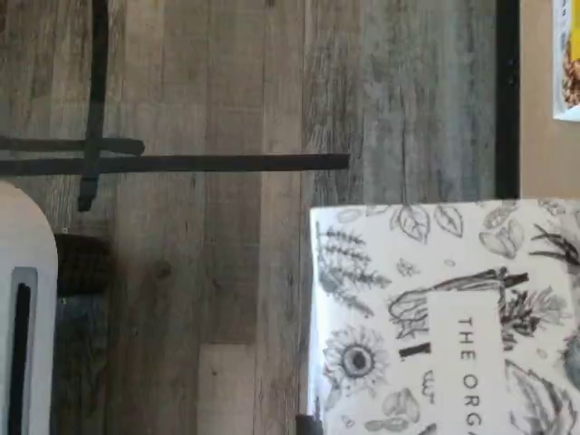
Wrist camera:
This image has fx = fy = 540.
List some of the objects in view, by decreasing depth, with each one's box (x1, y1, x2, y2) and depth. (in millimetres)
1. black tape strip: [0, 136, 144, 156], 637 mm
2. black tape strip: [0, 154, 350, 177], 635 mm
3. black tape strip: [78, 0, 109, 212], 634 mm
4. black tape strip: [495, 0, 520, 198], 609 mm
5. white plastic device: [0, 182, 58, 435], 348 mm

